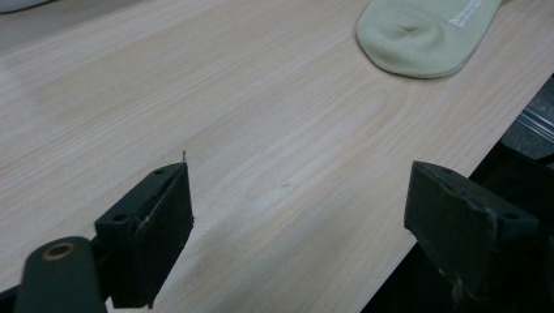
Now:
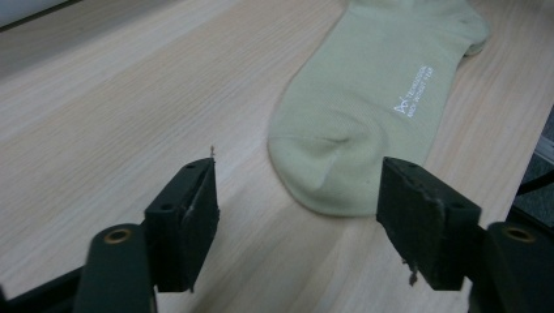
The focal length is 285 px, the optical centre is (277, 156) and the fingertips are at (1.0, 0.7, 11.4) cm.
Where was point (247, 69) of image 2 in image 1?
out of view
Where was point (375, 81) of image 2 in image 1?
[434, 3]
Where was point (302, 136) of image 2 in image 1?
[383, 25]
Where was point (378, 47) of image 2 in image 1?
out of view
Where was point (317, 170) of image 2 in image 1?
[393, 45]
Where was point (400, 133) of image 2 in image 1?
[453, 33]
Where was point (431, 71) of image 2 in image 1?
[480, 3]
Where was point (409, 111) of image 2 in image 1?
[460, 23]
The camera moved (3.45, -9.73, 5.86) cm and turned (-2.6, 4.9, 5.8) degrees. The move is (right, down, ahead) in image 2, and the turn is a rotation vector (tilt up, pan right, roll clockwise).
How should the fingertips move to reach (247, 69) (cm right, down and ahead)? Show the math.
Match in image 1: out of view, so can't triangulate
Depth ≈ 15.8 cm
Right of the camera = (x − centre x) × depth / focal length = (247 − 277) × 15.8 / 285 = -1.7 cm
Down from the camera = (y − centre y) × depth / focal length = (69 − 156) × 15.8 / 285 = -4.8 cm
From the fingertips = (right, down, depth) − fingertips = (-1.7, -4.8, 15.8) − (1.0, 0.7, 11.4) = (-2.7, -5.5, 4.4) cm
Is that point where the fingertips would close? no
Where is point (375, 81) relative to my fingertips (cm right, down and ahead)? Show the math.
Match in image 1: (434, 3)
Lens distortion: small
Without the rotation = (434, 3) rotated by (2.6, -4.9, -5.8) degrees = (391, -21)
Disparity in y = -21 − 81 = -102 px
Pixels from centre = -21 − 156 = -177 px
Depth = (focal length × move down − pixels from centre × move ahead) / disparity = (285 × (-9.73) − (-177) × 5.86) / (-102) = (-2773.05 − (-1037.22)) / (-102) = -1735.83 / (-102) = 17.0 cm
Right of the camera = (x − centre x) × depth / focal length = (375 − 277) × 17.0 / 285 = 5.8 cm
Down from the camera = (y − centre y) × depth / focal length = (81 − 156) × 17.0 / 285 = -4.5 cm
From the fingertips = (right, down, depth) − fingertips = (5.8, -4.5, 17.0) − (1.0, 0.7, 11.4) = (4.8, -5.2, 5.6) cm
Is that point where the fingertips would close? no
